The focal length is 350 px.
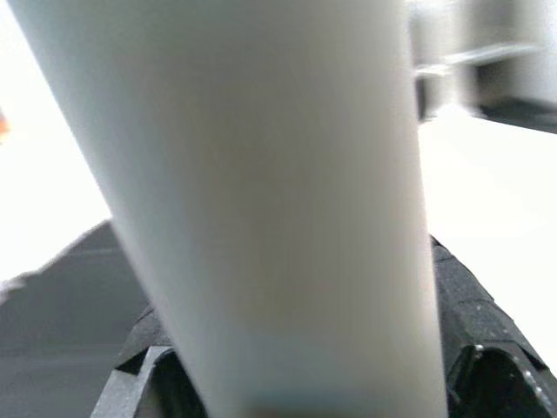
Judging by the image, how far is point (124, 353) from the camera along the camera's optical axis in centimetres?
6.3

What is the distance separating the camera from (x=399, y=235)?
0.050 m

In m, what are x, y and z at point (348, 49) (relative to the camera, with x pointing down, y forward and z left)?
(-0.018, 0.040, -0.008)

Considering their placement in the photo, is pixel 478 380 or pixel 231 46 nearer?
pixel 231 46

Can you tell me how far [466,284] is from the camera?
6.7cm

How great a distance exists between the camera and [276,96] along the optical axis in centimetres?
3.9

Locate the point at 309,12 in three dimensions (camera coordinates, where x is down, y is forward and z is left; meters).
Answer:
(-0.020, 0.037, -0.003)

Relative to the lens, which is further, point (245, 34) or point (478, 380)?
point (478, 380)

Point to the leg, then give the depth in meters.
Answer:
(260, 199), 0.044 meters

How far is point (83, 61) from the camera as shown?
4.1 cm

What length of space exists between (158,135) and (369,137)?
2.6 centimetres

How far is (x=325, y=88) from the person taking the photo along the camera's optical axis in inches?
1.57

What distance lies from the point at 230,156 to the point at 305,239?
0.048 feet

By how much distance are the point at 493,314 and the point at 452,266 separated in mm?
12

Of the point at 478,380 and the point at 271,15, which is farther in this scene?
the point at 478,380

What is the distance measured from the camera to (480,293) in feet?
0.212

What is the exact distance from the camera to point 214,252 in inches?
1.89

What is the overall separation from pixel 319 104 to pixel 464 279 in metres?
0.048
